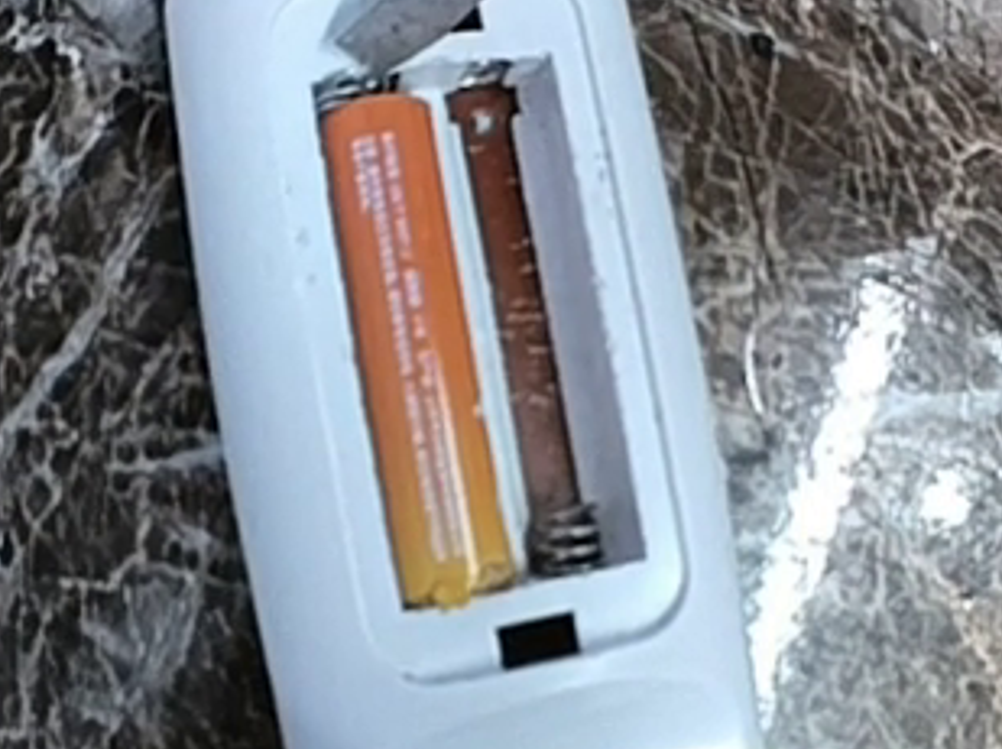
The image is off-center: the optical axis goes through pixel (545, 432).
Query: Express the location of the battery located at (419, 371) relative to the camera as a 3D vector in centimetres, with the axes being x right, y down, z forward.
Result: -1.0, -0.5, 9.1
